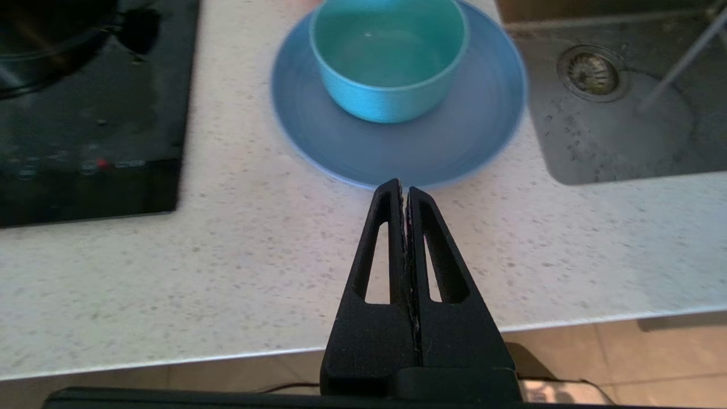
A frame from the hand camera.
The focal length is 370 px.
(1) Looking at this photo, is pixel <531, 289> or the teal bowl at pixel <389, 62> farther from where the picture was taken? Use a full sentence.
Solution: Between pixel <531, 289> and the teal bowl at pixel <389, 62>, the greater distance from the camera belongs to the teal bowl at pixel <389, 62>.
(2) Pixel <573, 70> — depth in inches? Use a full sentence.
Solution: In camera coordinates, pixel <573, 70> has a depth of 13.2in.
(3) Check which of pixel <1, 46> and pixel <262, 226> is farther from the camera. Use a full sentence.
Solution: Seen from the camera, of pixel <1, 46> and pixel <262, 226> the further one is pixel <1, 46>.
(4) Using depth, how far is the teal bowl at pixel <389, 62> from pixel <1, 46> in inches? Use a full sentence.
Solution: The distance of the teal bowl at pixel <389, 62> from pixel <1, 46> is about 13.5in.
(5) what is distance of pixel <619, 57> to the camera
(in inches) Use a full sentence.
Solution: The distance between the lens and pixel <619, 57> is 13.4in.
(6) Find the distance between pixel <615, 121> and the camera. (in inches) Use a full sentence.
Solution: From where the picture was taken, pixel <615, 121> is about 12.4in away.
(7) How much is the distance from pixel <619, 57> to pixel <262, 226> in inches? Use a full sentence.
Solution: The straight-line distance between pixel <619, 57> and pixel <262, 226> is 14.1in.
